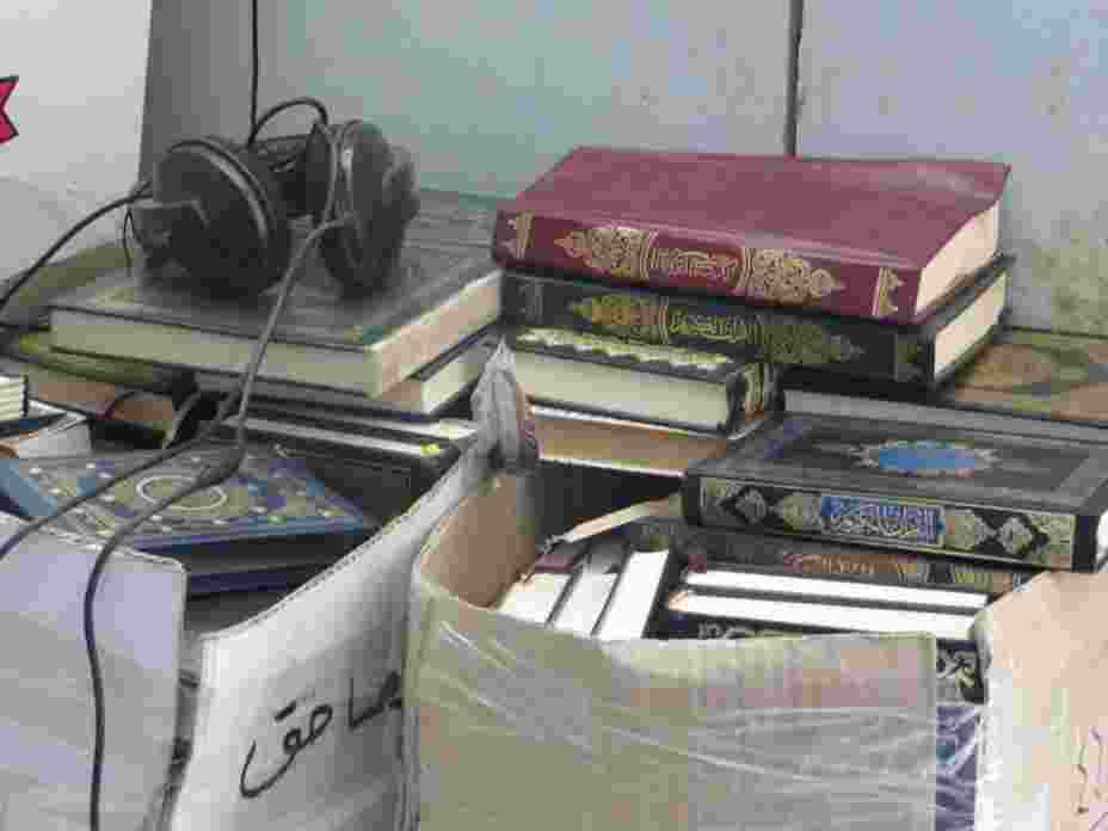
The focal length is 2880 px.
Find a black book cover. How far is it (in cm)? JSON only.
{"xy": [744, 325], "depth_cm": 173.4}
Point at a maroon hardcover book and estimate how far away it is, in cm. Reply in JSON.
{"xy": [761, 227], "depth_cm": 175.4}
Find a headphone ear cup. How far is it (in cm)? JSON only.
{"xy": [362, 204], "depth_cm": 169.7}
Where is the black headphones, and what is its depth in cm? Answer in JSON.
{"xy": [272, 191], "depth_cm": 168.3}
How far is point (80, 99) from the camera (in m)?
1.930
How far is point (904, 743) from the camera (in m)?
1.442
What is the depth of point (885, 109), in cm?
185.2
